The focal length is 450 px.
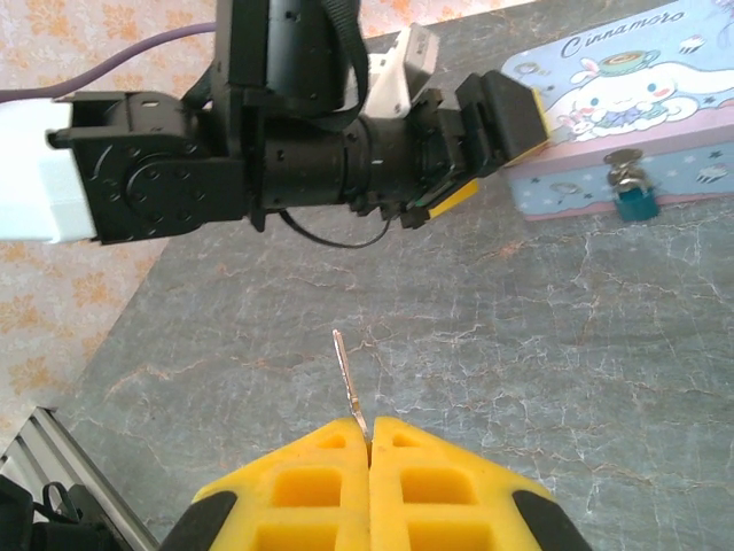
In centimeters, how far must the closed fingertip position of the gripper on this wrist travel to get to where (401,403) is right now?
27.6

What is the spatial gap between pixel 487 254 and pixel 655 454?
0.621ft

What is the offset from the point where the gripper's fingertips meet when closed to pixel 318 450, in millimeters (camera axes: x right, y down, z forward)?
(-10, -4, -17)

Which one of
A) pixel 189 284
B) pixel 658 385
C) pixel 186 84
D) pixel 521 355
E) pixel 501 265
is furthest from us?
pixel 186 84

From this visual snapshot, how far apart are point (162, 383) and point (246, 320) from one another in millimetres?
133

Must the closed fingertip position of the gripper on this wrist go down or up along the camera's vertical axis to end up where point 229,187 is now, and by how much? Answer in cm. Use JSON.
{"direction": "up", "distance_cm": 7.8}

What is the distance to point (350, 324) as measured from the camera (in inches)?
16.83

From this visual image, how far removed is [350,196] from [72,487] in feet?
1.61

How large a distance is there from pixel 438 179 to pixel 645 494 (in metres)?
0.22

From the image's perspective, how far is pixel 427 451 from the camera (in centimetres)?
7.6

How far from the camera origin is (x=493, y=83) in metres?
0.27

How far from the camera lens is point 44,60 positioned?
0.60 metres

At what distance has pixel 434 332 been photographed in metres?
0.38

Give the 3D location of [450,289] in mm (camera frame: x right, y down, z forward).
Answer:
(68, 16, 390)

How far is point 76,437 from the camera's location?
56.4 centimetres

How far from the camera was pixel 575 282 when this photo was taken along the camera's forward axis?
13.23 inches

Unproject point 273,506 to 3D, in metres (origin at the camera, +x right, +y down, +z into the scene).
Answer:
(-0.014, 0.034, 0.064)

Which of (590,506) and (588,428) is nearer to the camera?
(590,506)

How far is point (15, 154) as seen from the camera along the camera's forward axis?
0.19m

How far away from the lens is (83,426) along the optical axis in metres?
0.57

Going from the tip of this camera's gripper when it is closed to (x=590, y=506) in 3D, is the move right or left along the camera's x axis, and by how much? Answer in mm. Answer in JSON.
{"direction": "right", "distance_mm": 129}

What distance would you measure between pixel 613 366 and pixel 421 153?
0.19 metres

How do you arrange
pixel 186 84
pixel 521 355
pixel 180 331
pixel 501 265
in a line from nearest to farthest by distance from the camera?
pixel 521 355 → pixel 501 265 → pixel 180 331 → pixel 186 84

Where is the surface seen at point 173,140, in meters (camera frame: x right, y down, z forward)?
(-0.093, -0.062, 0.210)

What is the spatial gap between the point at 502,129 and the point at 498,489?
246mm

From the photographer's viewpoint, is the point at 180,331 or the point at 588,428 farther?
the point at 180,331

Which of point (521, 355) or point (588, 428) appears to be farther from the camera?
point (521, 355)
